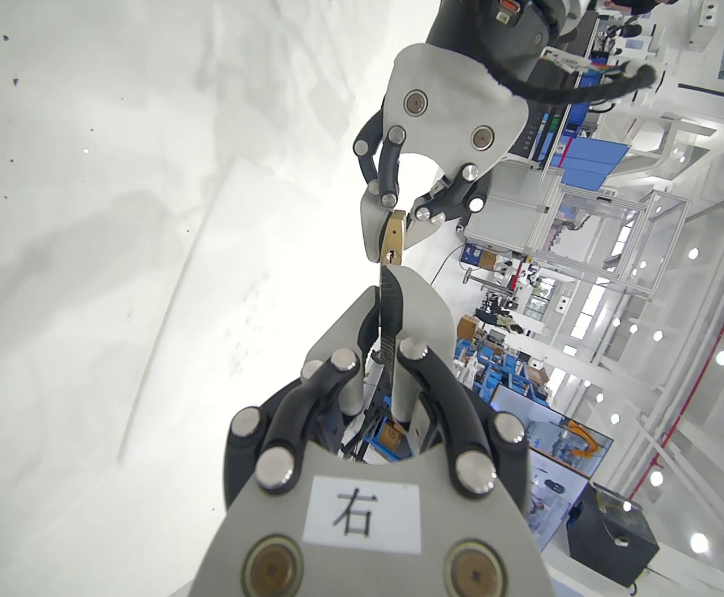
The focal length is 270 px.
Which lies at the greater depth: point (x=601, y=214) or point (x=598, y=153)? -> Point (x=598, y=153) is farther.
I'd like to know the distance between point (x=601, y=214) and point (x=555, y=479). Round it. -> Best guess: 9 ft.
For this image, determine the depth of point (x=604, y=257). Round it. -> About 9 ft from the camera.
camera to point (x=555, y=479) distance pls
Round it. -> 6 ft or so.
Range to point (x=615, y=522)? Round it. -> I'd estimate 7 ft.
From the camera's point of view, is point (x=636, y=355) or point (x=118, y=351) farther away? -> Point (x=636, y=355) is farther.
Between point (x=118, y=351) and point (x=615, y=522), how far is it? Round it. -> approx 13 ft
